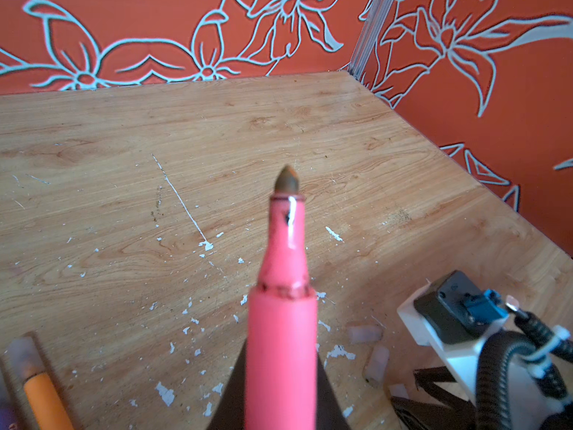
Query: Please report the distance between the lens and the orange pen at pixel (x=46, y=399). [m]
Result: 0.185
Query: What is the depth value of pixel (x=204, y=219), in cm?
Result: 32.1
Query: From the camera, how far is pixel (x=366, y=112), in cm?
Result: 59.5
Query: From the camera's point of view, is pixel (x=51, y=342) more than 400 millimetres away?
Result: No.
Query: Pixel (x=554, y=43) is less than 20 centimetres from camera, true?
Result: No.
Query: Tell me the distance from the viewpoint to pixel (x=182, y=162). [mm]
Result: 369
